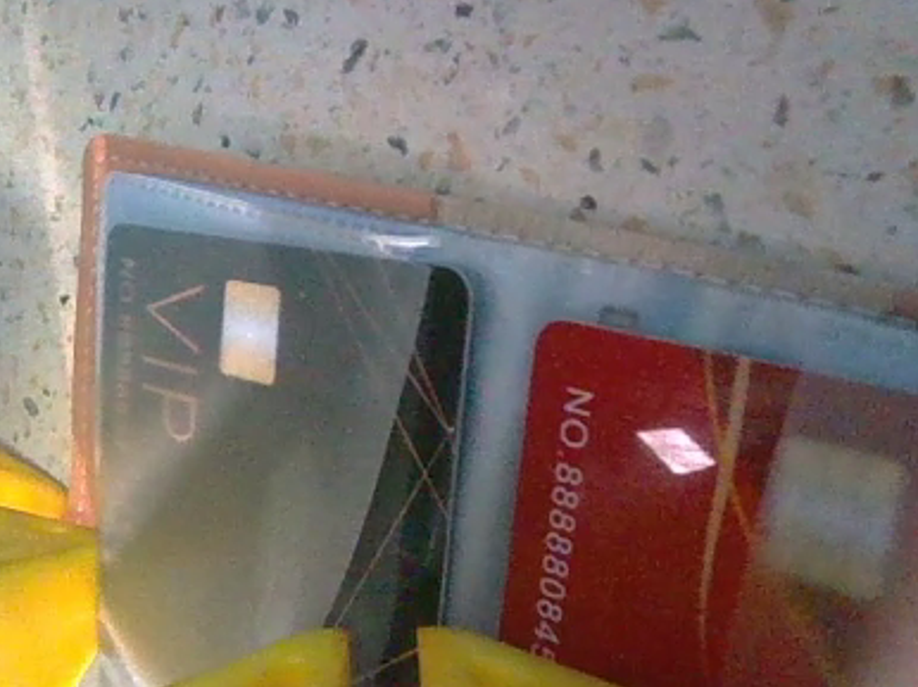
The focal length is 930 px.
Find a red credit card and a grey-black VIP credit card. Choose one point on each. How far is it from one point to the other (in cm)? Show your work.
Red credit card: pixel (650, 433), depth: about 7.9 cm
Grey-black VIP credit card: pixel (279, 398), depth: about 10.2 cm
Difference across the image: about 3.4 cm
Depth difference = 10.2 - 7.9 = 2.3 cm
Total distance = sqrt(difference across the image^2 + depth difference^2) = sqrt(3.4^2 + 2.3^2) = 4.1 cm
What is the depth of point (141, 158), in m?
0.134
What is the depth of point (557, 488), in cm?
8.4
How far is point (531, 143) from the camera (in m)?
0.094
